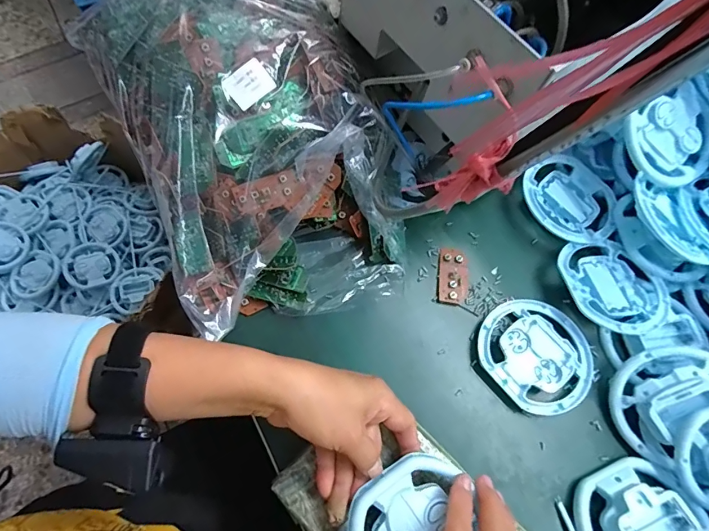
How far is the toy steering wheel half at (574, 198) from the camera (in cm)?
44.9
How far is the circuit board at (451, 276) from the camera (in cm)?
42.2
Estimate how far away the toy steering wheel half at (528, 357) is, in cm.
39.7
